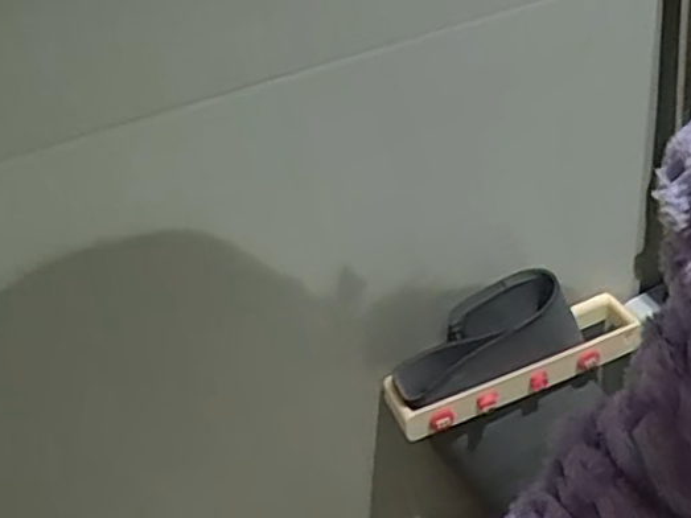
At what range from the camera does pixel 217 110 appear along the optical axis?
537 millimetres

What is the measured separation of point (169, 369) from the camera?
0.704 m

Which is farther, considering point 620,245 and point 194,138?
point 620,245

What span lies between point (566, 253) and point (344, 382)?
24.5 centimetres

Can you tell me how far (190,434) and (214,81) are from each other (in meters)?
0.388

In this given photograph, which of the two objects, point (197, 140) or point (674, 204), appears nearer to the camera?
point (674, 204)

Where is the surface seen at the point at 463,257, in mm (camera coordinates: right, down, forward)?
(103, -2, 689)

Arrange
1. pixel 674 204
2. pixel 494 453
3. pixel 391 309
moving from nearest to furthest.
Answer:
pixel 674 204 → pixel 391 309 → pixel 494 453

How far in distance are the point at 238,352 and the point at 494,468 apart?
29.5 cm

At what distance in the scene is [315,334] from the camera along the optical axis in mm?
703

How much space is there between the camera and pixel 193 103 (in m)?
0.524

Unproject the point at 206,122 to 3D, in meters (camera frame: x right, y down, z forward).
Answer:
(-0.095, -0.094, 0.544)

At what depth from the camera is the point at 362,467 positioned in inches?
33.14

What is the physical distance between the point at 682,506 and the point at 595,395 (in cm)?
47.3

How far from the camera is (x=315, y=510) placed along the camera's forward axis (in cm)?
85.6

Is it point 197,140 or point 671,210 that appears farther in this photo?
point 197,140

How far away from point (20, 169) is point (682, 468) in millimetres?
422

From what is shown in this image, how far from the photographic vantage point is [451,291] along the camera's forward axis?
0.716 metres

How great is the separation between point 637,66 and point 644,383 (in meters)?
0.376

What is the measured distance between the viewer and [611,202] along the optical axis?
717 mm

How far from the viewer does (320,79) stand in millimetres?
557

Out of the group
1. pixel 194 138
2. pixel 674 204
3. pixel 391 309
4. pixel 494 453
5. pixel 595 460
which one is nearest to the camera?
pixel 674 204

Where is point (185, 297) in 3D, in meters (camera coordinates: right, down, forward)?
(-0.128, 0.031, 0.636)
